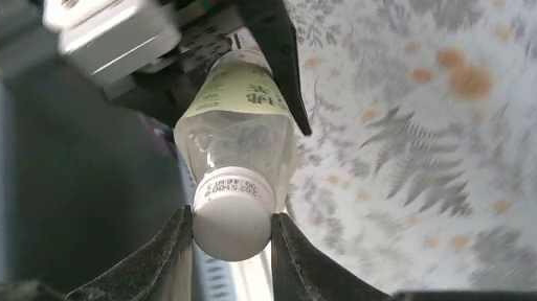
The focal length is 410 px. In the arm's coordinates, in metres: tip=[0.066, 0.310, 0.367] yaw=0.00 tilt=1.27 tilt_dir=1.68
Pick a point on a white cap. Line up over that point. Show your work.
White cap: at (231, 222)
Spot straight below the gripper: (234, 218)
Error right in the picture ≈ 0.001 m
Error up in the picture ≈ -0.003 m
Picture right, in the arm's axes = (cos(yaw), sin(yaw)) = (cos(0.00), sin(0.00)) = (1.000, 0.000)
Picture up, in the arm's axes = (-sin(yaw), cos(yaw)) = (0.000, 1.000)
Move = error right * picture right + error up * picture up = 0.001 * (1.000, 0.000) + (-0.003) * (0.000, 1.000) = (0.001, -0.003) m
Goal = tip + move = (0.066, 0.310) + (0.001, -0.003) = (0.067, 0.307) m
Length of the move = sqrt(0.001^2 + (-0.003)^2) = 0.003 m
Lined up already (within 0.02 m)? 0.003 < 0.02, so yes
